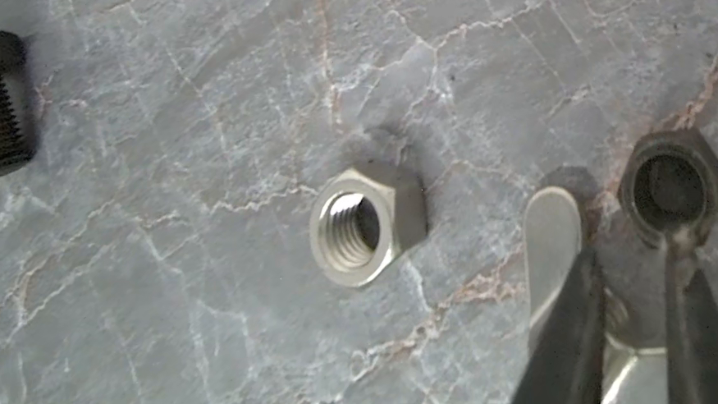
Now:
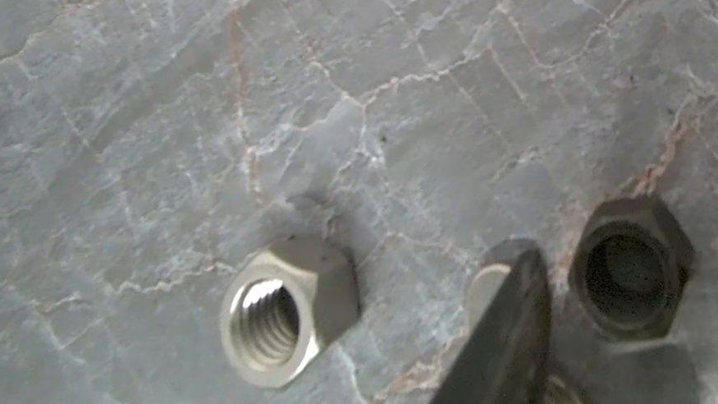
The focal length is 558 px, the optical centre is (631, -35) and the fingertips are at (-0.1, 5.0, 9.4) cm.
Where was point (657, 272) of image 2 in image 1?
[697, 191]
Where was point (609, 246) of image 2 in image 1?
[654, 167]
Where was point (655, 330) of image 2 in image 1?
[694, 241]
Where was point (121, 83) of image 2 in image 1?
[220, 27]
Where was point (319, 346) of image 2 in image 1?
[394, 254]
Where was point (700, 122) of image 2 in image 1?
out of view
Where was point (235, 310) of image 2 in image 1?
[324, 216]
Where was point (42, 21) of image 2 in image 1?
out of view
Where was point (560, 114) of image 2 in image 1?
[611, 57]
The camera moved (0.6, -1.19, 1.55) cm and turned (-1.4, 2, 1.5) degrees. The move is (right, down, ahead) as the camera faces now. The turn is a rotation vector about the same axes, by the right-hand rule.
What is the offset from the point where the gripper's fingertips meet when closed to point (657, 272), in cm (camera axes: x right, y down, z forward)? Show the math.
In image 1: (697, 191)
Lens distortion: small
Without the rotation = (697, 191) rotated by (1.4, -2, -1.5) degrees = (682, 173)
Shift in y = 173 - 272 = -99 px
Pixels from centre = 173 - (-35) = 208 px
Depth = (focal length · move down - pixels from centre · move ahead) / shift = (558 · (-1.19) - 208 · 1.55) / (-99) = (-664.02 - 322.4) / (-99) = -986.42 / (-99) = 10.0 cm
Right of the camera ≈ 0.5 cm
Down from the camera ≈ 5.1 cm
From the fingertips = (right, down, depth) - fingertips = (0.5, 5.1, 10.0) - (-0.1, 5.0, 9.4) = (0.6, 0.1, 0.6) cm
Would closing now pinch that exact spot? yes
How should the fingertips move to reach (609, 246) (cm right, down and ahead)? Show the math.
In image 1: (654, 167)
Lens distortion: small
Without the rotation = (654, 167) rotated by (1.4, -2, -1.5) degrees = (639, 151)
Shift in y = 151 - 246 = -95 px
Pixels from centre = 151 - (-35) = 186 px
Depth = (focal length · move down - pixels from centre · move ahead) / shift = (558 · (-1.19) - 186 · 1.55) / (-95) = (-664.02 - 288.3) / (-95) = -952.32 / (-95) = 10.0 cm
Right of the camera ≈ -0.4 cm
Down from the camera ≈ 4.7 cm
From the fingertips = (right, down, depth) - fingertips = (-0.4, 4.7, 10.0) - (-0.1, 5.0, 9.4) = (-0.3, -0.3, 0.6) cm
Would closing now pinch that exact spot? maybe
